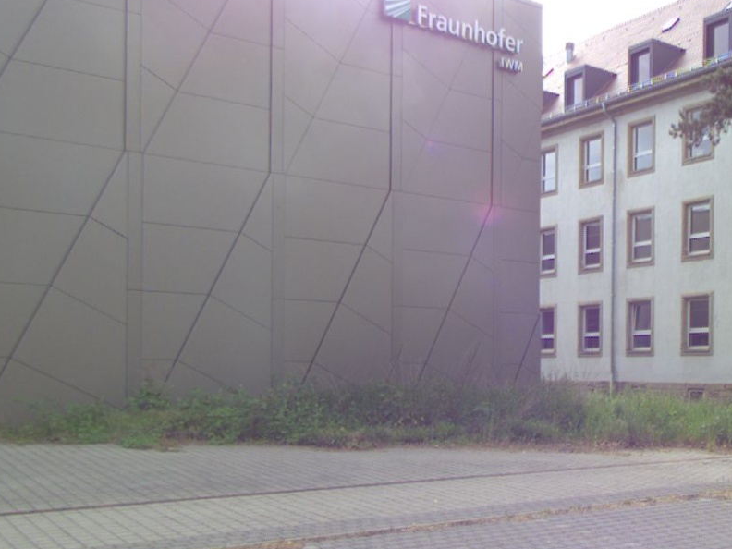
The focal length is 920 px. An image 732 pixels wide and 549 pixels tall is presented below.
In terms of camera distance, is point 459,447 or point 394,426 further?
point 394,426

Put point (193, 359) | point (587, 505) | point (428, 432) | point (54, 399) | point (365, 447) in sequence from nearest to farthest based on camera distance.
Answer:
point (587, 505)
point (365, 447)
point (428, 432)
point (54, 399)
point (193, 359)

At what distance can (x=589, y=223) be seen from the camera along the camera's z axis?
4194cm

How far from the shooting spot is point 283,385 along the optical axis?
16.9m

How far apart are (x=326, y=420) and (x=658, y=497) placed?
7041mm

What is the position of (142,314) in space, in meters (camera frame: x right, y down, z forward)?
(-3.97, 0.74, 17.70)

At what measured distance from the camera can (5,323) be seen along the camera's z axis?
16.6 m

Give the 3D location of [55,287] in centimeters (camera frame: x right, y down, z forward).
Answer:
(-523, 28, 1704)

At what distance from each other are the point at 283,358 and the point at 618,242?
2123 cm

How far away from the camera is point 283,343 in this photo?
18.9 meters

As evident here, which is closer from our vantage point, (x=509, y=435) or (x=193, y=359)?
(x=509, y=435)

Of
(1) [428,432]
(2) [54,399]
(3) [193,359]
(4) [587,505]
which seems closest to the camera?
(4) [587,505]

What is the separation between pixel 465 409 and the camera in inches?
657

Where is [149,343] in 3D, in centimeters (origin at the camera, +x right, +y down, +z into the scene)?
(-387, 125, 1771)

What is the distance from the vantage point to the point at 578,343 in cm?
3810

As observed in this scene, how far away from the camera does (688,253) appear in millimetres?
32986

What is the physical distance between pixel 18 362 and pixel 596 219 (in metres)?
26.4

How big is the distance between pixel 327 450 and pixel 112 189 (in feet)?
21.6

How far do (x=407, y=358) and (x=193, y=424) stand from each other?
19.0 ft

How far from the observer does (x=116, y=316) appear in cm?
1745

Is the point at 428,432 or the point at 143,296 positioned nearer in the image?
the point at 428,432

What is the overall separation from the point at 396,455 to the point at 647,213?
26.5 m

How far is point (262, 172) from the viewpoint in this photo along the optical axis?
1900 cm
